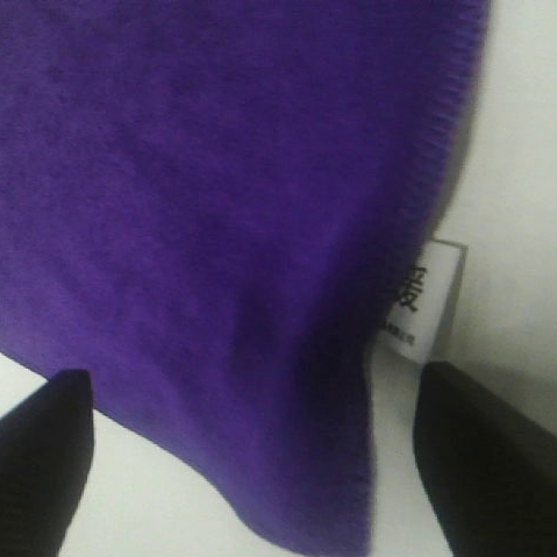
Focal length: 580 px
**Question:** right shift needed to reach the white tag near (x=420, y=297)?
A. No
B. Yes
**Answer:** B.

